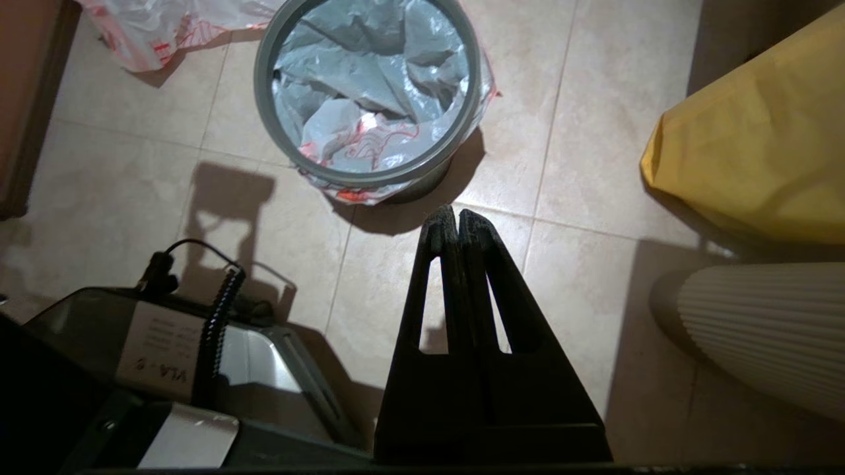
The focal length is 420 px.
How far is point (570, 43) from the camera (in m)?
0.733
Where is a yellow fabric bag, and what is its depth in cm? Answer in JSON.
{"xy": [743, 156], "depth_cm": 52.8}
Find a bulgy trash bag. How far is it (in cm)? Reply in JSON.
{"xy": [371, 73], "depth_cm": 60.8}
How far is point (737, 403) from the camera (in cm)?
67.2
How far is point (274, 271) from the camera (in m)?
0.747
